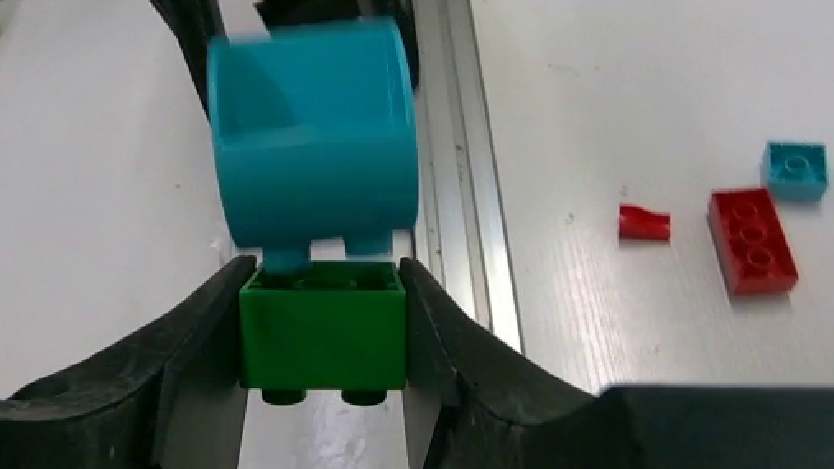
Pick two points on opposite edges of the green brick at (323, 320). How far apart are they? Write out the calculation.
Real size ~ 2.4 cm
Edge pixels: (323, 262), (323, 389)
Size in pixels = 389 - 262 = 127 px
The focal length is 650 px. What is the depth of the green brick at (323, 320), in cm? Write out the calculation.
Distance from the camera = focal length * real size / size in pixels = 650 * 2.4 / 127 = 12.3 cm
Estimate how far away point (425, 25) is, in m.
0.60
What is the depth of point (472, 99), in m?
0.53
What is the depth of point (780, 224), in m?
0.38
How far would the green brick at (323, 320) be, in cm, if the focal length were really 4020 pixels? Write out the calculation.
Distance from the camera = focal length * real size / size in pixels = 4020 * 2.4 / 127 = 76.0 cm
